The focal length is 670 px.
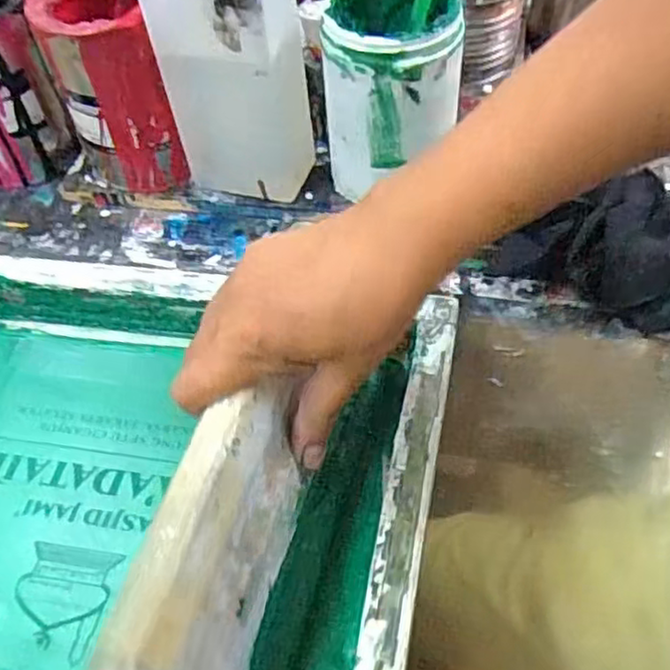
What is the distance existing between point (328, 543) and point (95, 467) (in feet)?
0.55

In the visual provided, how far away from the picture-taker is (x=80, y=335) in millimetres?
513

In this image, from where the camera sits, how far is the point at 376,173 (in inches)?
21.05

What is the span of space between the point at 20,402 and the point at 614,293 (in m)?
0.44

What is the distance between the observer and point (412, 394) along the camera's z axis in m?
0.41

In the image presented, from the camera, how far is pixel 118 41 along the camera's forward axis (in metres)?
0.51

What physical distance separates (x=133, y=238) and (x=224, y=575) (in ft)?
1.19

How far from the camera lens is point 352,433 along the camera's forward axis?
16.26 inches

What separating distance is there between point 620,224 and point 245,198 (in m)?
0.31

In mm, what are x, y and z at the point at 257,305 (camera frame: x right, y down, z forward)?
(-36, -13, 319)

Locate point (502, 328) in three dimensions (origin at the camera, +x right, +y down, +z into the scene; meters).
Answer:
(0.123, -0.004, 0.496)

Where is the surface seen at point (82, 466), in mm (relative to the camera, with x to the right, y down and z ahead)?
(-165, 86, 437)

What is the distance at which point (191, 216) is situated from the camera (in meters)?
0.60

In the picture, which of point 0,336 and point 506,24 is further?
point 506,24

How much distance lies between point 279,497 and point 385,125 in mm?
287

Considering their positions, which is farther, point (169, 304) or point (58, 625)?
point (169, 304)

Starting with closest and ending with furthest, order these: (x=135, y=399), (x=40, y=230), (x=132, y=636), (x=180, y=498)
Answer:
(x=132, y=636)
(x=180, y=498)
(x=135, y=399)
(x=40, y=230)

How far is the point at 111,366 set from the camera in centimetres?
49.3

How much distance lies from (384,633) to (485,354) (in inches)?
8.80

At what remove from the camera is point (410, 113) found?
0.49 m

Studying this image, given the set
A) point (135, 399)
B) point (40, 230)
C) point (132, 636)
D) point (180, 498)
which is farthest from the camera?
point (40, 230)

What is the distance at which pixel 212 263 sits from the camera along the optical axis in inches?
22.03

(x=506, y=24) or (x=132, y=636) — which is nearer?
(x=132, y=636)
